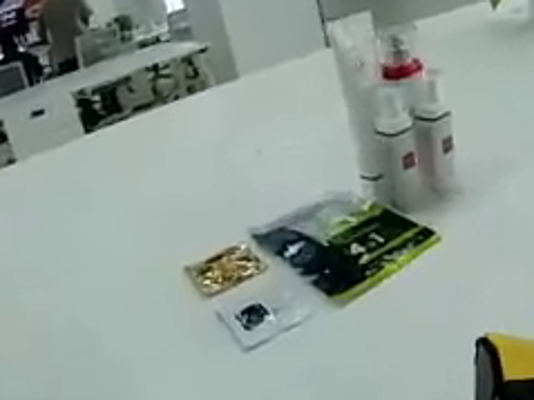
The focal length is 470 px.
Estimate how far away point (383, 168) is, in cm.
41.7
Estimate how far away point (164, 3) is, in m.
5.332
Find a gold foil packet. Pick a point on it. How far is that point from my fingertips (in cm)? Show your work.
Where the fingertips would meet: at (218, 318), depth ≈ 12.4 cm
Gold foil packet: at (233, 264), depth ≈ 42.1 cm
Ahead = object depth - fingertip depth = 42.1 - 12.4 = 29.7 cm
Right of the fingertips ≈ 0.8 cm
Down from the fingertips ≈ 6.6 cm
Total distance = sqrt(ahead^2 + right^2 + down^2) = sqrt(29.7^2 + 0.8^2 + 6.6^2) = 30.4 cm
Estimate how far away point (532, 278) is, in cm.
27.6
